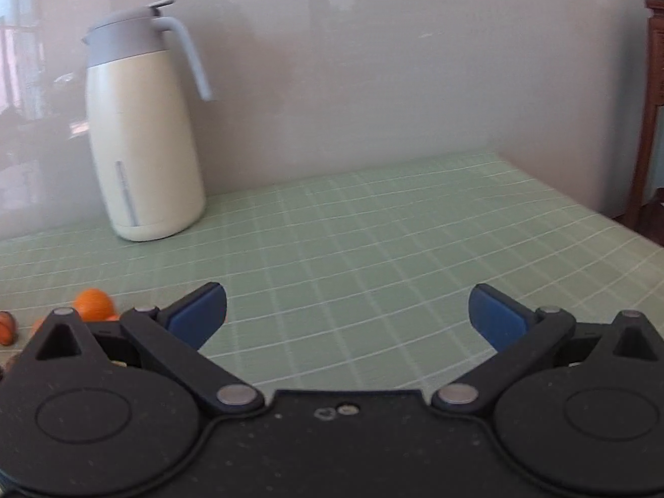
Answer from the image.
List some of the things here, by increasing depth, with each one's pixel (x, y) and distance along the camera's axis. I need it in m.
orange fruit: [92, 304]; 0.242 m
cream thermos jug: [145, 160]; 0.361 m

